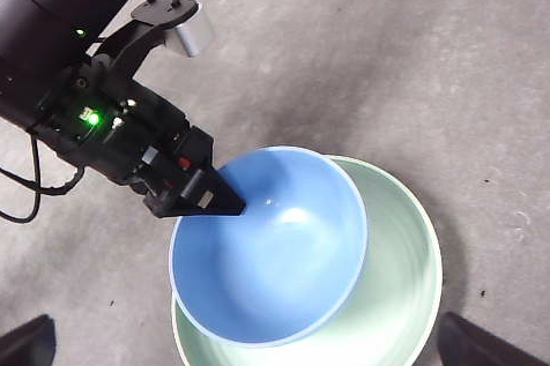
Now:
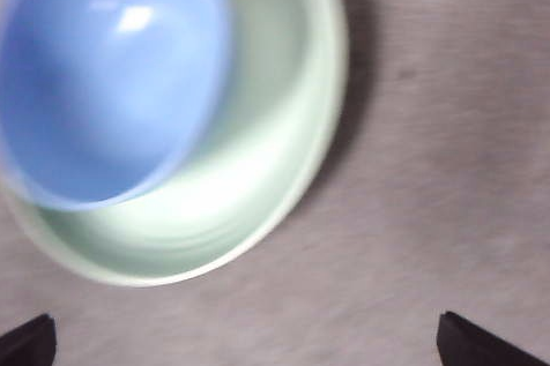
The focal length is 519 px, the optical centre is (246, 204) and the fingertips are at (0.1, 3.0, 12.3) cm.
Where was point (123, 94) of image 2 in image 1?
[272, 270]
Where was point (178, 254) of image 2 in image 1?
out of view
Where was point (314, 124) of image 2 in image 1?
[423, 321]
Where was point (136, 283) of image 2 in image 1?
out of view
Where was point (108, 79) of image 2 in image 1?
[263, 256]
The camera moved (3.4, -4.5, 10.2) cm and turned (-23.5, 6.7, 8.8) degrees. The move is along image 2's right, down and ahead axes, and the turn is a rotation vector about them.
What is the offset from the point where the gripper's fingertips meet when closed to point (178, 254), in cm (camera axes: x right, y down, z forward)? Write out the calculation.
Match in image 1: out of view, so can't triangulate
Estimated depth: about 27.4 cm
Right of the camera = (x - centre x) * depth / focal length = (178 - 246) * 27.4 / 519 = -3.6 cm
Down from the camera = (y - centre y) * depth / focal length = (254 - 204) * 27.4 / 519 = 2.6 cm
Offset = (right, down, depth) - fingertips = (-3.6, 2.6, 27.4) - (0.1, 3.0, 12.3) = (-3.7, -0.4, 15.1) cm
Is that point where the fingertips would close? no
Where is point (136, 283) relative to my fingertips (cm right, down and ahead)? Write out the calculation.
Match in image 1: out of view, so can't triangulate
Estimated depth: about 26.5 cm
Right of the camera = (x - centre x) * depth / focal length = (136 - 246) * 26.5 / 519 = -5.6 cm
Down from the camera = (y - centre y) * depth / focal length = (283 - 204) * 26.5 / 519 = 4.0 cm
Offset = (right, down, depth) - fingertips = (-5.6, 4.0, 26.5) - (0.1, 3.0, 12.3) = (-5.7, 1.0, 14.2) cm
Is that point where the fingertips would close? no
